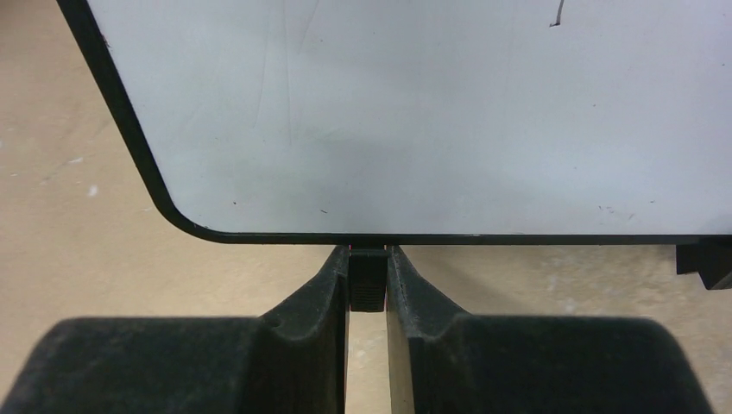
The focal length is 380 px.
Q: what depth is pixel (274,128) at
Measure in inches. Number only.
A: 4.1
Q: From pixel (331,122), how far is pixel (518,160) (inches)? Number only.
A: 2.3
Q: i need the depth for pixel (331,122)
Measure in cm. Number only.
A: 10.5
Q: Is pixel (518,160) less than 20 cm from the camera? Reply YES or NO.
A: YES
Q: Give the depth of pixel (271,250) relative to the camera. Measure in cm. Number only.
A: 21.2
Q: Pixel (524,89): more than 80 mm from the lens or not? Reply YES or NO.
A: YES
